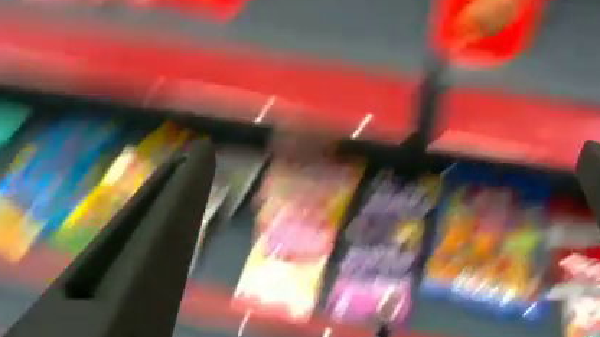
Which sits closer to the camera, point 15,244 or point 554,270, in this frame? Point 554,270.
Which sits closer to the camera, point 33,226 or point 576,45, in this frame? Point 576,45.
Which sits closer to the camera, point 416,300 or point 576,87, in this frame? Point 576,87.
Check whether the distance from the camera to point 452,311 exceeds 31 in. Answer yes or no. No.
